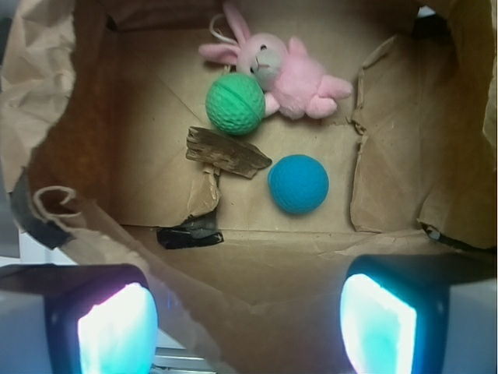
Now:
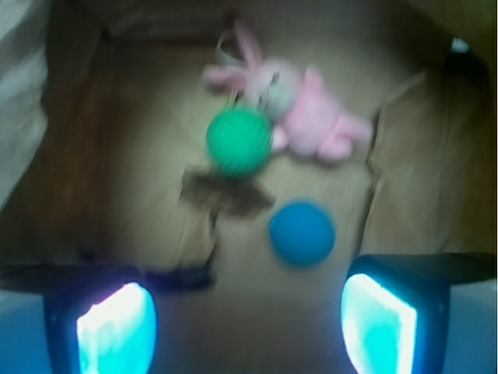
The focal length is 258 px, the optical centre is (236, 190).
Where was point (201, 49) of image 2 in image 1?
[195, 31]
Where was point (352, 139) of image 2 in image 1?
[336, 99]
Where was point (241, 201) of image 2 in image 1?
[240, 160]
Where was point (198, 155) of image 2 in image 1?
[198, 122]
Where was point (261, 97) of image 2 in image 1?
[252, 66]
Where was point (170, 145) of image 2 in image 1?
[172, 118]
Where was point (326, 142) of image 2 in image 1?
[312, 102]
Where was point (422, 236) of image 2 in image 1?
[408, 185]
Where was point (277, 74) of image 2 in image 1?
[264, 46]
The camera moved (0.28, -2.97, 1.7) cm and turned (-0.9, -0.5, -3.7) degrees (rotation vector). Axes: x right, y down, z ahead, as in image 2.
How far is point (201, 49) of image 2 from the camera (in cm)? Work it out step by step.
Same point in image 1: (195, 31)
Lens distortion: too large to triangulate
Estimated depth: about 17.2 cm
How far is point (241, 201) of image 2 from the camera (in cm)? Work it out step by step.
Same point in image 1: (240, 160)
Lens distortion: small
Without the rotation = (240, 160) rotated by (0.9, 0.5, 3.7) degrees = (244, 156)
Disparity in y = 156 - 201 = -45 px
Pixels from centre = 156 - 190 = -34 px
Depth = (focal length * move down - pixels from centre * move ahead) / disparity = (258 * (-2.97) - (-34) * 1.7) / (-45) = (-766.26 - (-57.8)) / (-45) = -708.46 / (-45) = 15.7 cm
